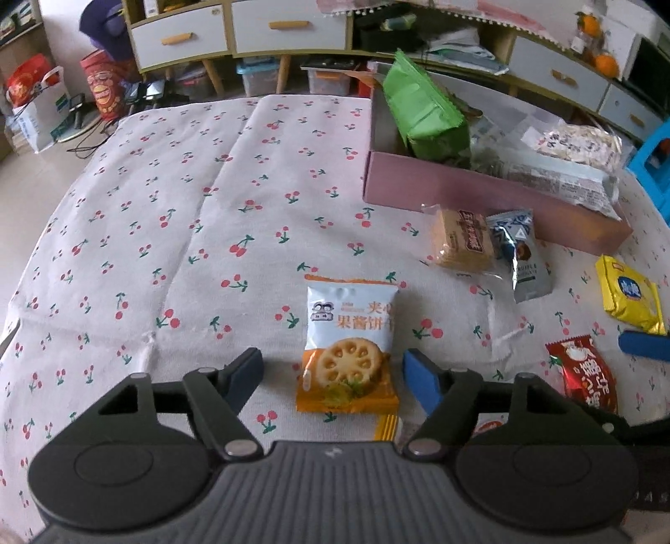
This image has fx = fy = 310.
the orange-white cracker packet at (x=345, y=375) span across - 4 centimeters
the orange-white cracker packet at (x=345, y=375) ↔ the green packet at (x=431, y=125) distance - 13 centimeters
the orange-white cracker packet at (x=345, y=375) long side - 7 centimeters
